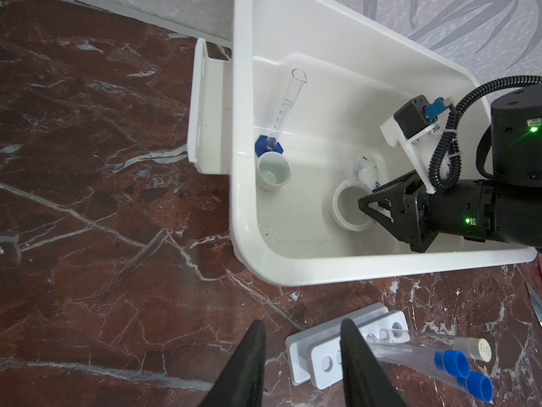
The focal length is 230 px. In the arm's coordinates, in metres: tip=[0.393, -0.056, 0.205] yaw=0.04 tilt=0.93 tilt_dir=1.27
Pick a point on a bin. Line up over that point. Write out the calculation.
Bin: at (331, 268)
Where the gripper would land: (231, 316)
Offset right in the picture ~ 0.028 m
Offset up in the picture ~ 0.029 m
Picture right, in the arm's axes = (cos(yaw), sin(yaw)) = (cos(0.04), sin(0.04)) = (0.999, 0.040)
Picture up, in the arm's axes = (-sin(yaw), cos(yaw)) = (-0.040, 0.999)
Move = offset right * picture right + offset up * picture up = 0.028 * (0.999, 0.040) + 0.029 * (-0.040, 0.999) = (0.027, 0.030) m
Target = tip + move = (0.393, -0.056) + (0.027, 0.030) = (0.420, -0.026) m
Length of the move = sqrt(0.027**2 + 0.030**2) = 0.040 m
Lined up to begin with (within 0.02 m)? 0.040 >= 0.02, so no
